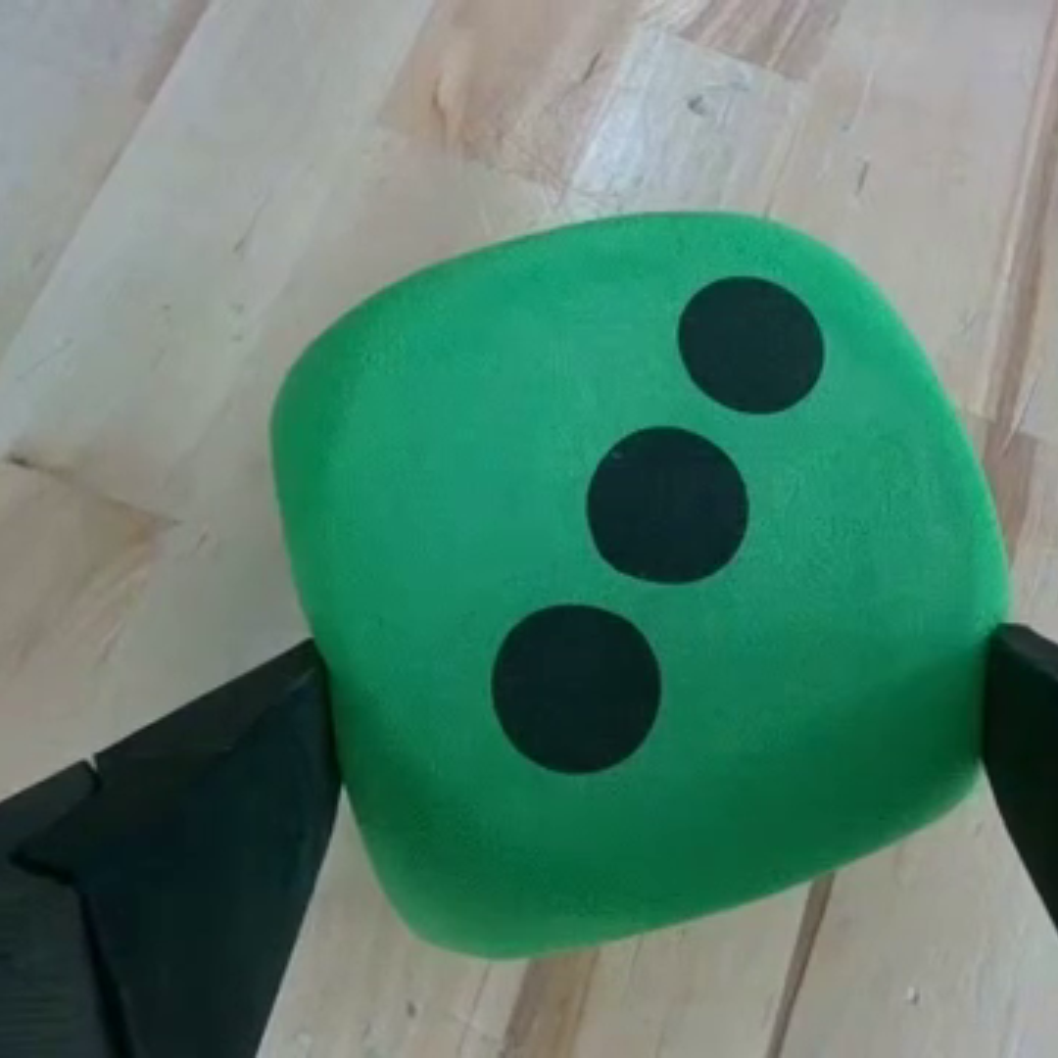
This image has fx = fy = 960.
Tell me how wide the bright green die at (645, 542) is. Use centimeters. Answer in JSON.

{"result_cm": 7.4}

